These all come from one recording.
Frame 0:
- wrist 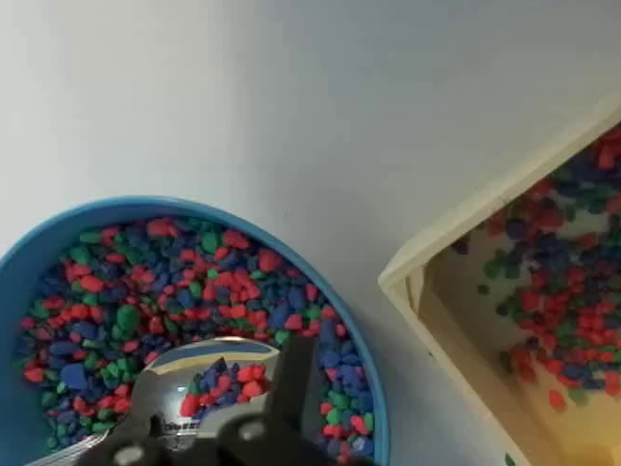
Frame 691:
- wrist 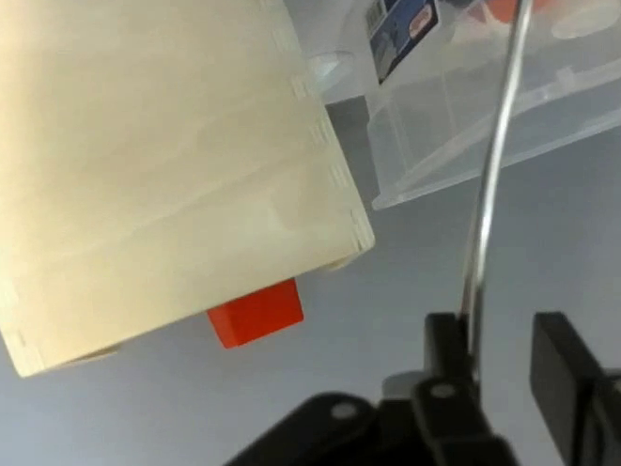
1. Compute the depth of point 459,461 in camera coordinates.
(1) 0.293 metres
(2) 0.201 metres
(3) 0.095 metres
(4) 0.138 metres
(3) 0.095 metres
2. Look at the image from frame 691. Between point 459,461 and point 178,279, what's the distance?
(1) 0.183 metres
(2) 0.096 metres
(1) 0.183 metres
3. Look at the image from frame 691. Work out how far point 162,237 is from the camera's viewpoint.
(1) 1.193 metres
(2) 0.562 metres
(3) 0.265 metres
(3) 0.265 metres
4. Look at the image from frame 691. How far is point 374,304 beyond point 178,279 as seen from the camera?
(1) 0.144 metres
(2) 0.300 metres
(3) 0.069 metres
(2) 0.300 metres
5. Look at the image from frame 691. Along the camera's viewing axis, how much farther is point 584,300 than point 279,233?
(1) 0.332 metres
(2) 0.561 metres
(1) 0.332 metres
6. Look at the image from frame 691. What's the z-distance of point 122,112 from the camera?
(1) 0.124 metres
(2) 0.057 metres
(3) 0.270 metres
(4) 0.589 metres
(3) 0.270 metres
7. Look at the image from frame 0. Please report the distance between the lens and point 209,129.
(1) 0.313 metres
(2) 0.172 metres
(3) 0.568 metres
(1) 0.313 metres
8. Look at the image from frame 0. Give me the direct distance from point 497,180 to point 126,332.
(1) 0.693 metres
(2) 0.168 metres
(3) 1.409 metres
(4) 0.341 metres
(2) 0.168 metres
